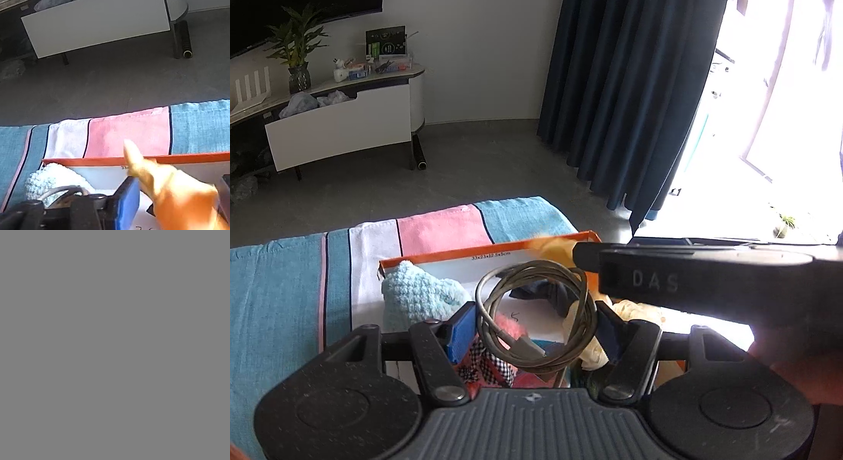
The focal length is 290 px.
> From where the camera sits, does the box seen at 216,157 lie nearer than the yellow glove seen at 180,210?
No.
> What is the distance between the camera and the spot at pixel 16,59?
It's 144.5 cm away.
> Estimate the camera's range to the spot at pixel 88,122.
It's roughly 41.1 cm from the lens.
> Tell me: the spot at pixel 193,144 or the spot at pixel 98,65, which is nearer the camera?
The spot at pixel 193,144 is closest.
